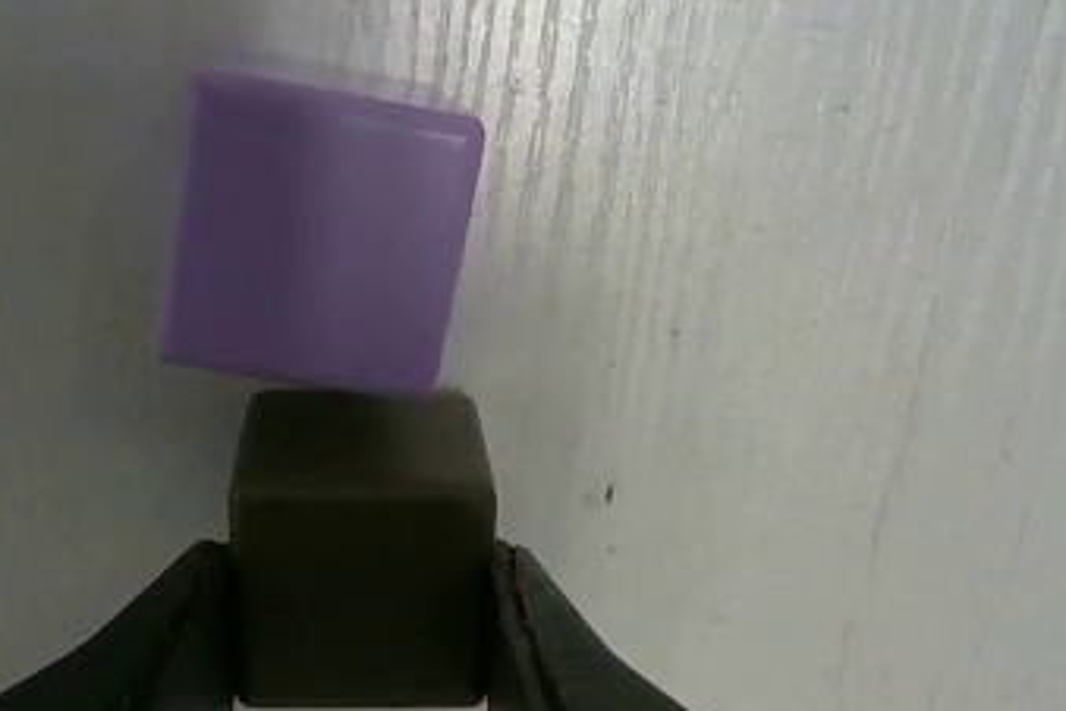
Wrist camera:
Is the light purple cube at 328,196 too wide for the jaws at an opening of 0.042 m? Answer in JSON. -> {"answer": false}
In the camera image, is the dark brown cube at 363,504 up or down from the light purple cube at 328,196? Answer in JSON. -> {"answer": "down"}
